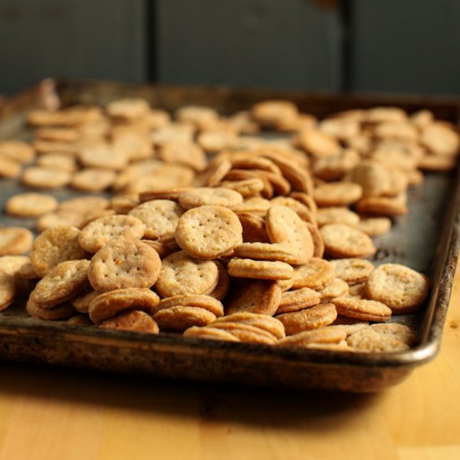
### Measure how far the spot at pixel x=391, y=206 and the round cracker at x=124, y=266 are from each other. Use mm.
181 mm.

### Measure how far the spot at pixel x=161, y=278 and the spot at pixel x=389, y=250 are from each other. Use mm.
145 mm.

### Range to the round cracker at x=124, y=266 in mm?
495 mm.

### Which has the larger depth value, the spot at pixel x=391, y=206 or the spot at pixel x=357, y=333?
The spot at pixel x=391, y=206.

### Check which of the spot at pixel x=389, y=250 and the spot at pixel x=161, y=278 is farther from the camera.
The spot at pixel x=389, y=250.

